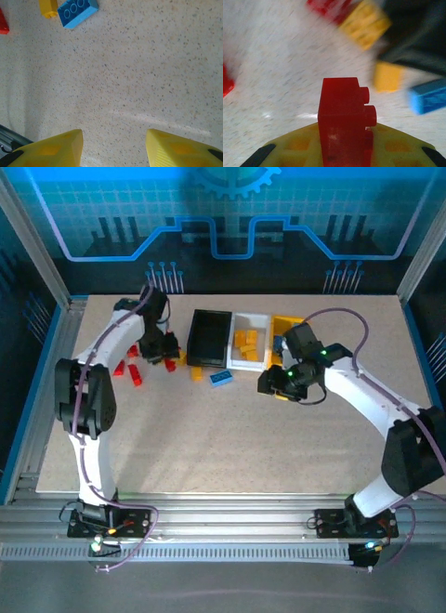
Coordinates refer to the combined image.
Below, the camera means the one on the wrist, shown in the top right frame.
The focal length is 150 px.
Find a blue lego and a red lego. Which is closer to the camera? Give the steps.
Blue lego: at (434, 96), depth: about 18.9 cm
Red lego: at (343, 109), depth: about 6.9 cm
Depths: 6.9 < 18.9
Closer: red lego
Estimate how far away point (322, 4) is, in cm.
12.8
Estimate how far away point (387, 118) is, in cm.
21.2
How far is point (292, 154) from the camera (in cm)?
5.7
